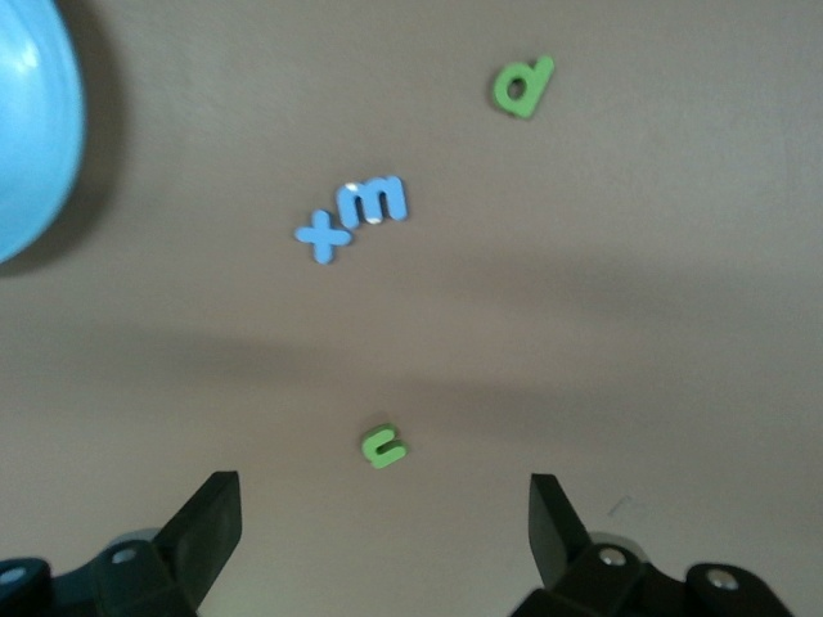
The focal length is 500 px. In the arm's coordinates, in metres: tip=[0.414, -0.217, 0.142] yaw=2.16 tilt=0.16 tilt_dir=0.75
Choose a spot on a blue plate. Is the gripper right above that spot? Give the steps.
Blue plate: at (41, 90)
Where the gripper would land: (392, 354)
Gap right in the picture: about -0.178 m
Gap up in the picture: about 0.154 m
Picture right, in the arm's axes = (cos(yaw), sin(yaw)) = (cos(2.16), sin(2.16)) = (-0.556, 0.831)
Picture up, in the arm's axes = (-sin(yaw), cos(yaw)) = (-0.831, -0.556)
Move = gap right * picture right + gap up * picture up = -0.178 * (-0.556, 0.831) + 0.154 * (-0.831, -0.556) = (-0.029, -0.234) m
Target = tip + move = (0.414, -0.217) + (-0.029, -0.234) = (0.385, -0.451) m
Length of the move = sqrt((-0.029)^2 + (-0.234)^2) = 0.236 m
Lined up (within 0.02 m)? 0.236 >= 0.02, so no
